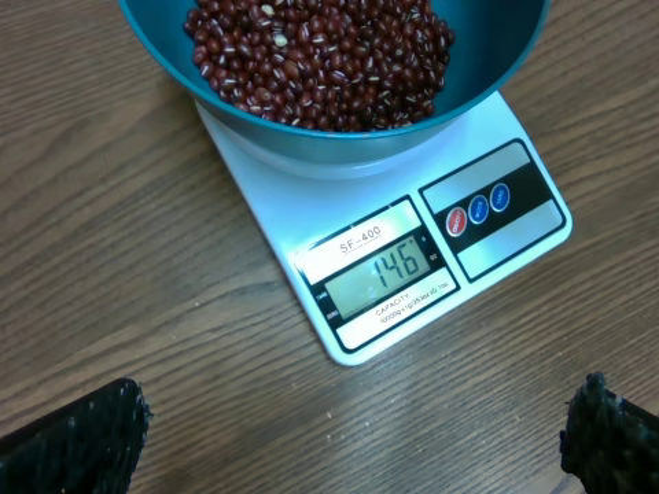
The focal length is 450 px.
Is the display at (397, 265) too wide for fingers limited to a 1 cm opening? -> Yes
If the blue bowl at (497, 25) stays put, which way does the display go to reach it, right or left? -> Right
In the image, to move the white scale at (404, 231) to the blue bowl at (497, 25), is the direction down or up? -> Up
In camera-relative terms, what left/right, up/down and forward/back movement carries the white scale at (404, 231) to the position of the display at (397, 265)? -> Left: 0.4 cm, down: 1.7 cm, back: 0.3 cm
